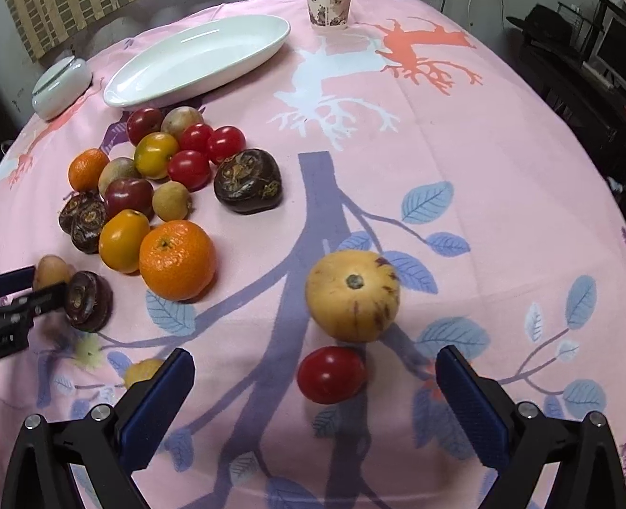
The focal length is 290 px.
greater camera distance (the point at [173, 96], the red tomato seen at [332, 374]): point at [173, 96]
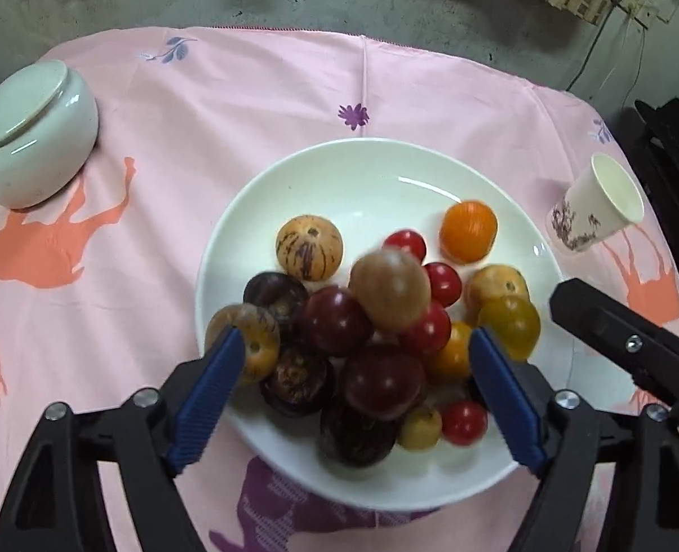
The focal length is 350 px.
greater camera distance (the striped pale fruit seen at [308, 247], the white plate seen at [355, 171]): white plate
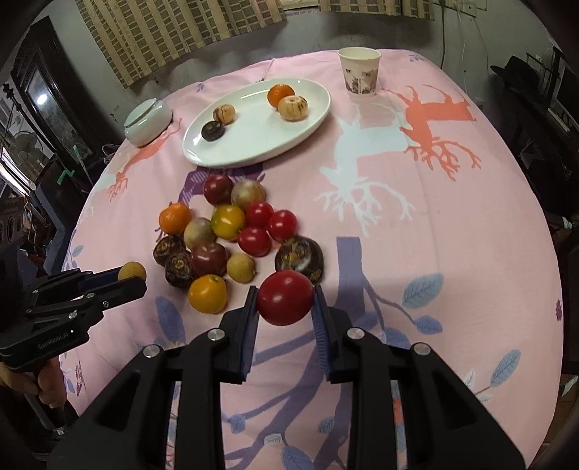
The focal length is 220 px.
greater camera distance (the red tomato seen at [284, 297], the paper cup seen at [359, 71]): paper cup
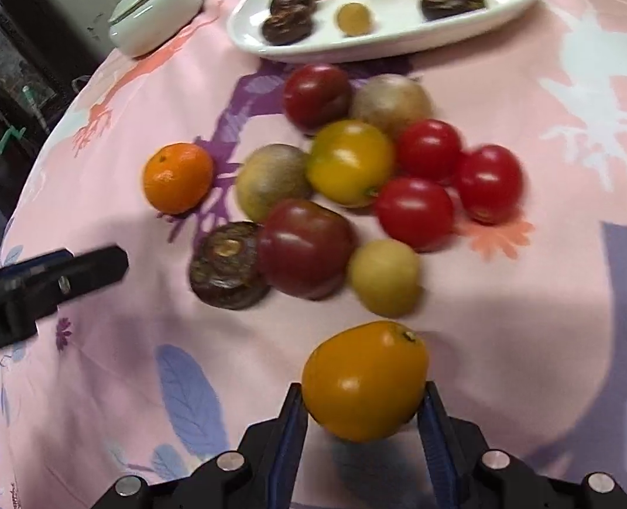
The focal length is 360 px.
greater camera distance (the point at [457, 473], the orange tomato seen at [365, 381]): orange tomato seen at [365, 381]
